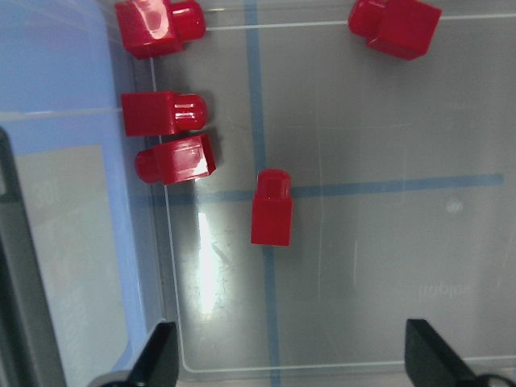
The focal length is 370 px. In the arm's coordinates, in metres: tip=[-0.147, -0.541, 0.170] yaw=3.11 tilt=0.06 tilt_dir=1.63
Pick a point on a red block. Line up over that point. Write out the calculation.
Red block: pixel (272, 205)
Where the gripper would land: (276, 240)
Offset right in the picture ≈ -0.003 m
Offset up in the picture ≈ 0.027 m
Picture right, in the arm's axes = (cos(yaw), sin(yaw)) = (cos(3.11), sin(3.11)) = (-1.000, 0.032)
Picture up, in the arm's axes = (-sin(yaw), cos(yaw)) = (-0.032, -1.000)
Move = offset right × picture right + offset up × picture up = -0.003 × (-1.000, 0.032) + 0.027 × (-0.032, -1.000) = (0.002, -0.027) m
Target = tip + move = (-0.147, -0.541) + (0.002, -0.027) = (-0.145, -0.568) m
Length of the move = √(0.002² + (-0.027)²) = 0.027 m
Lined up before moving (within 0.02 m)? 0.027 ≥ 0.02, so no
